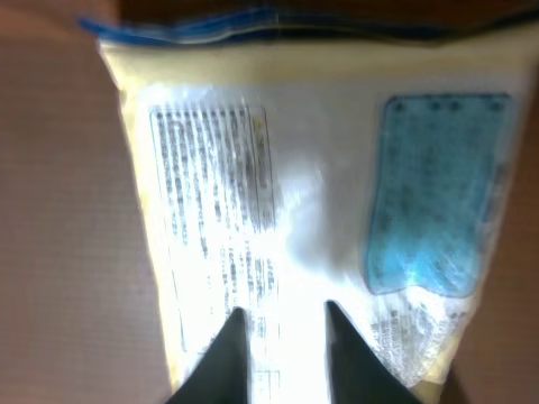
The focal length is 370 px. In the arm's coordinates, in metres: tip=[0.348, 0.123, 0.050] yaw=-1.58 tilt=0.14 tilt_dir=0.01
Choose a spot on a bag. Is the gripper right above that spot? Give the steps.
Bag: at (325, 168)
Going straight down, the gripper lands at: (276, 245)
Error right in the image ~ 0.019 m
Error up in the image ~ 0.032 m
Image right, in the arm's axes = (cos(yaw), sin(yaw)) = (cos(-1.58), sin(-1.58)) = (-0.009, -1.000)
Image up, in the arm's axes = (-sin(yaw), cos(yaw)) = (1.000, -0.009)
Move = error right * image right + error up * image up = 0.019 * (-0.009, -1.000) + 0.032 * (1.000, -0.009) = (0.032, -0.019) m
Target = tip + move = (0.348, 0.123) + (0.032, -0.019) = (0.380, 0.104) m
Distance to move = sqrt(0.032**2 + (-0.019)**2) = 0.037 m
Lined up (within 0.02 m)? 0.037 >= 0.02, so no
